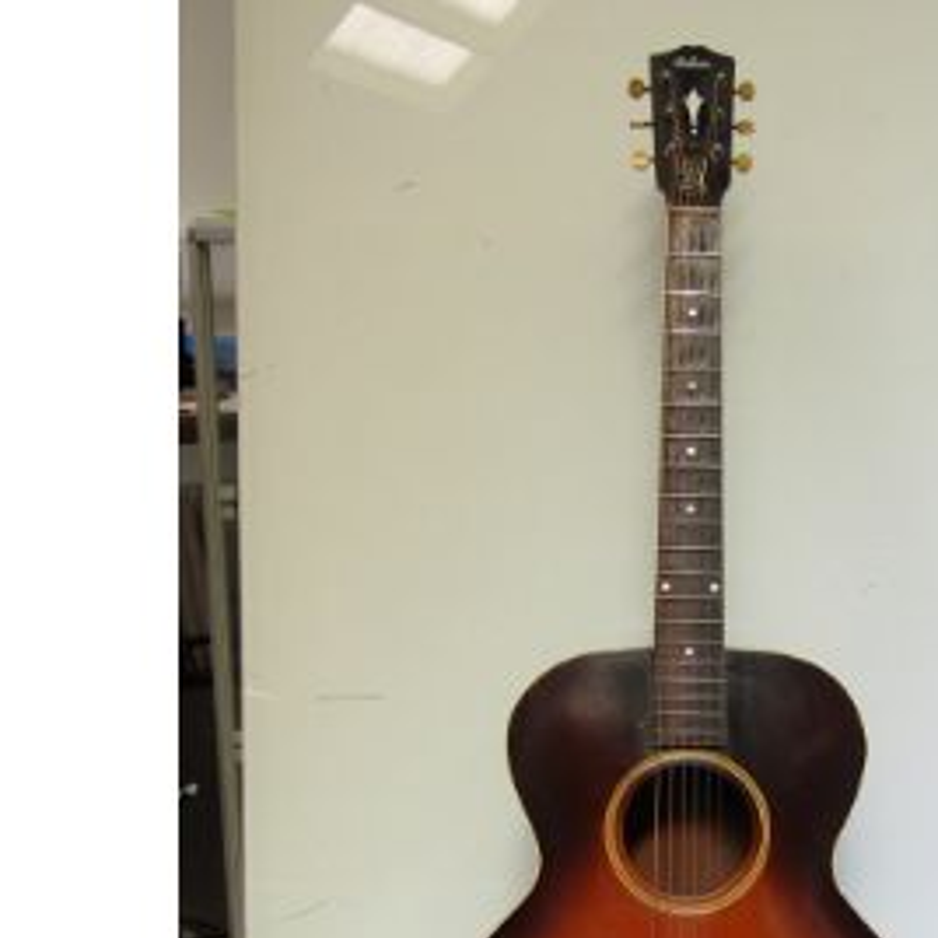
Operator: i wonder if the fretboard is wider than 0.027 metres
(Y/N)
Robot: Y.
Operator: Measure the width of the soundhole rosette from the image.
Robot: 0.14 metres.
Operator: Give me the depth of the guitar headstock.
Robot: 1.61 metres.
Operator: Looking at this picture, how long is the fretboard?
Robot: 0.42 metres.
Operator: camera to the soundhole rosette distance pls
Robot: 1.69 metres.
